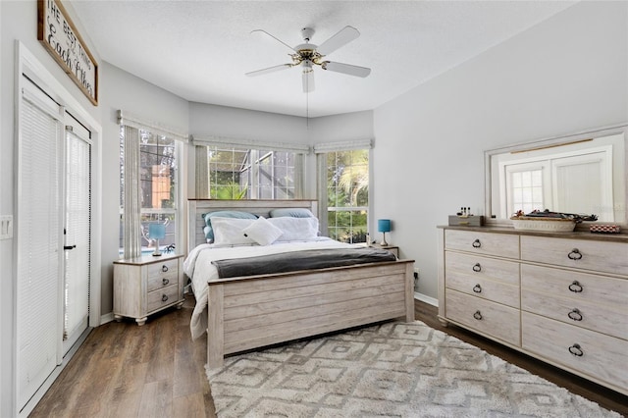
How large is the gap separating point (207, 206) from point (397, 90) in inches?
117

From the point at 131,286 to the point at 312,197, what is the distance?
284 centimetres

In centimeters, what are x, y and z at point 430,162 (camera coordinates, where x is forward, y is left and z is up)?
(377, -140, 56)

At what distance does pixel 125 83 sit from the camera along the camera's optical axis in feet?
11.3

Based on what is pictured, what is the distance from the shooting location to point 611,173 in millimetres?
2178

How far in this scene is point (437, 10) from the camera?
2396mm

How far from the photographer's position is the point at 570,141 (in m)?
2.40

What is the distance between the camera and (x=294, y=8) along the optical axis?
237cm

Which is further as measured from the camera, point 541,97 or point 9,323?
point 541,97

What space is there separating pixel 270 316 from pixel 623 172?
2.68 m

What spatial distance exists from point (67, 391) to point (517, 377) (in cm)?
289

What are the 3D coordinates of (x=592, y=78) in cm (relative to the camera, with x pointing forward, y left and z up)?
(229, -203, 95)

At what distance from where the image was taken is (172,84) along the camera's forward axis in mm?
3793

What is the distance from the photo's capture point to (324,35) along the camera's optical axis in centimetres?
277

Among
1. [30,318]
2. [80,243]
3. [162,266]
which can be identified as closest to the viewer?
[30,318]

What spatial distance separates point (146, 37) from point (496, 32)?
3067 mm

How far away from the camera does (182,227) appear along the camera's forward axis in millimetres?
4137

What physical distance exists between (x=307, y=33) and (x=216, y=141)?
2333 millimetres

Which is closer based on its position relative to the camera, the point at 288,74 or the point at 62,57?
the point at 62,57

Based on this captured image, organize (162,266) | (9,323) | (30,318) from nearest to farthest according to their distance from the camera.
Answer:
(9,323) → (30,318) → (162,266)

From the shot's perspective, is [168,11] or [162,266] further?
[162,266]

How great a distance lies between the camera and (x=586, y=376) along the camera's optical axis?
1940mm

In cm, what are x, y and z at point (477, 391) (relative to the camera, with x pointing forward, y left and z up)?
(190, -99, -111)
